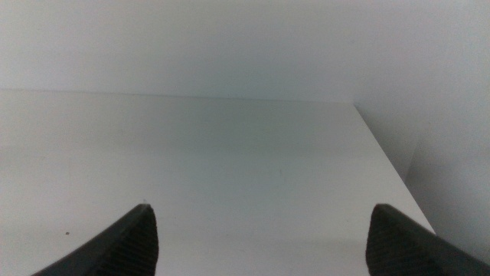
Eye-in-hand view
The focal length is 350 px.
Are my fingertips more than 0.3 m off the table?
No
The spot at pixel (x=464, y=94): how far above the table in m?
0.055 m
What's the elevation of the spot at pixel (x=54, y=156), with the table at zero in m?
0.000 m
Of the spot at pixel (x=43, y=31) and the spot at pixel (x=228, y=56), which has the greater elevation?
The spot at pixel (x=43, y=31)
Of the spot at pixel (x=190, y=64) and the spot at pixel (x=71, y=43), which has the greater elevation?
The spot at pixel (x=71, y=43)
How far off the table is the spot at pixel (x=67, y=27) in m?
0.116 m
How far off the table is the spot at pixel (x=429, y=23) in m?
0.152 m
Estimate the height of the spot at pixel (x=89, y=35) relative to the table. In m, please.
0.105 m
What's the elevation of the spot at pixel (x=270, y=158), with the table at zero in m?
0.000 m
